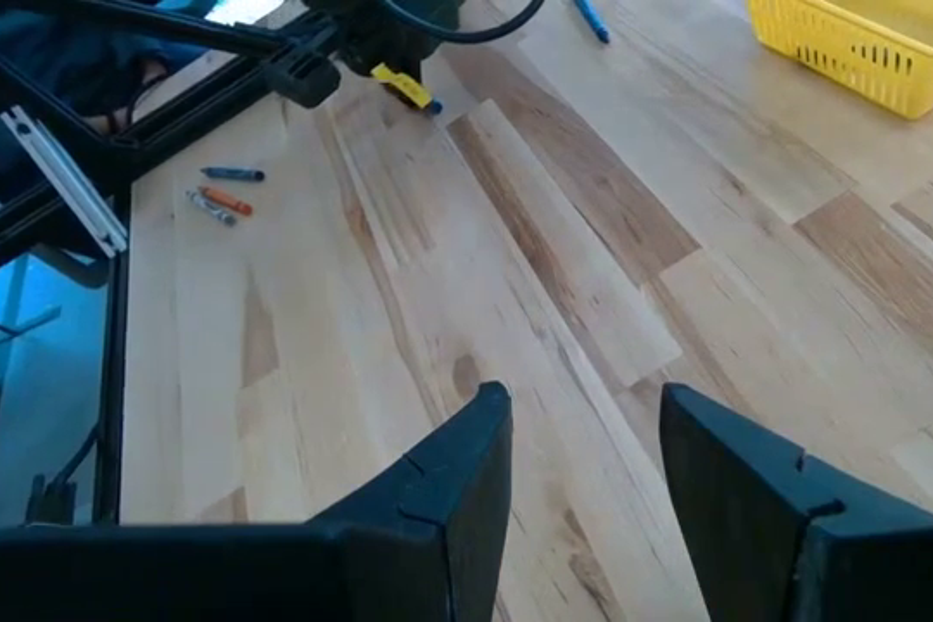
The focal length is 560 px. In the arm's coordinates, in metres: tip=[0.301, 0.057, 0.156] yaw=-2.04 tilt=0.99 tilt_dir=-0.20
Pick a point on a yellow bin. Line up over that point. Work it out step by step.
Yellow bin: at (904, 49)
Going straight down, the gripper lands at: (710, 553)
Error right in the picture ≈ 0.134 m
Error up in the picture ≈ 0.213 m
Picture right, in the arm's axes = (cos(yaw), sin(yaw)) = (cos(-2.04), sin(-2.04)) = (-0.452, -0.892)
Picture up, in the arm's axes = (-sin(yaw), cos(yaw)) = (0.892, -0.452)
Move = error right × picture right + error up × picture up = 0.134 × (-0.452, -0.892) + 0.213 × (0.892, -0.452) = (0.129, -0.216) m
Goal = tip + move = (0.301, 0.057) + (0.129, -0.216) = (0.430, -0.159) m
Length of the move = √(0.129² + (-0.216)²) = 0.252 m
Lined up before moving (within 0.02 m)? 0.252 ≥ 0.02, so no
